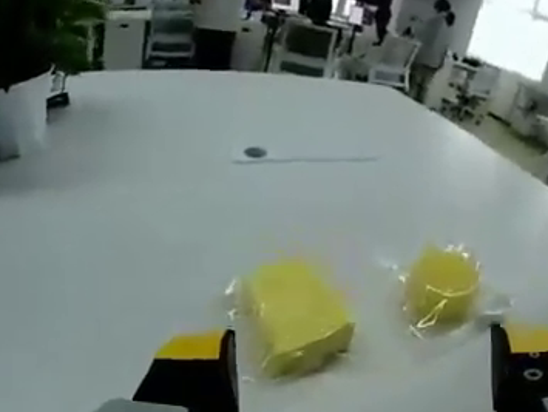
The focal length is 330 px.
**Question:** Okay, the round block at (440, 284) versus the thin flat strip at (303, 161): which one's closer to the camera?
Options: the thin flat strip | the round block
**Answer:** the round block

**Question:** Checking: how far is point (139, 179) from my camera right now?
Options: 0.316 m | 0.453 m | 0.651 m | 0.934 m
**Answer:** 0.453 m

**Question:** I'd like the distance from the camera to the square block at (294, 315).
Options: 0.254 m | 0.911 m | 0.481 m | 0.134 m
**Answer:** 0.254 m

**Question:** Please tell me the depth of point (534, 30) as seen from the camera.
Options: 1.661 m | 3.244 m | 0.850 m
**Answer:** 3.244 m

